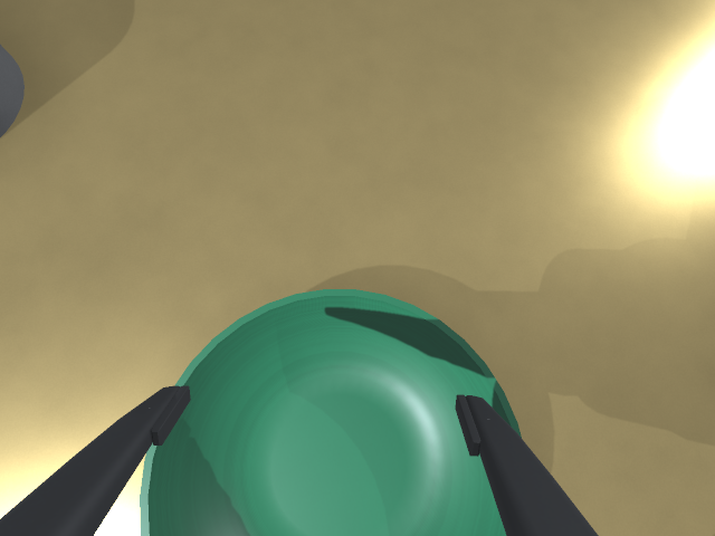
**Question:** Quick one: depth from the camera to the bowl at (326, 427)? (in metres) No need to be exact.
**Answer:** 0.20 metres

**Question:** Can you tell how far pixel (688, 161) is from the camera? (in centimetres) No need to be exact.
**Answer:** 25 centimetres

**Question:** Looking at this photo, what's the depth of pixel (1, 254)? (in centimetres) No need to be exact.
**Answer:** 22 centimetres

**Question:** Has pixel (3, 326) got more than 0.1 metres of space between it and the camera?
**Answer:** yep

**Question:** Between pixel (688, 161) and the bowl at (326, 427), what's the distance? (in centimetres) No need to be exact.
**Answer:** 25 centimetres

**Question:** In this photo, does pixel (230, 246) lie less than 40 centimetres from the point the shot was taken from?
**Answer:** yep

